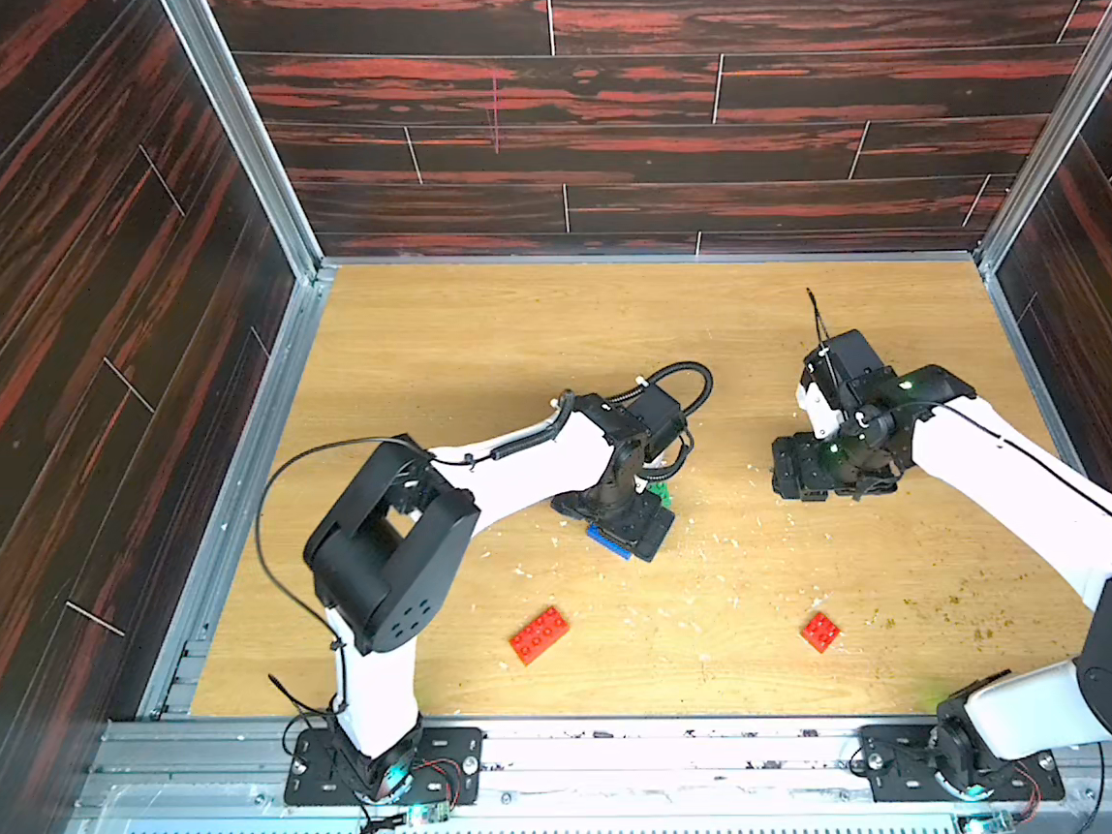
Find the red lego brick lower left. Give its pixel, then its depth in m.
(543, 633), 0.829 m
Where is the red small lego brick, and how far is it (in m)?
(821, 633), 0.826 m
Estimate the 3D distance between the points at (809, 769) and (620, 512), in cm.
33.9
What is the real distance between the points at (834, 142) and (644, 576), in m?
0.680
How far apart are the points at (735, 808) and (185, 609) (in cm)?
70.8
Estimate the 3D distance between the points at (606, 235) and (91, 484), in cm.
78.5
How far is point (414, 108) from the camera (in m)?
1.007
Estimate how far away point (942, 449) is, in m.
0.567
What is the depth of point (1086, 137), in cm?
101.6
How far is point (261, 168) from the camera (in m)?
1.075
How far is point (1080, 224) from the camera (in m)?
1.017
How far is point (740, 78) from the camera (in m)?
0.975
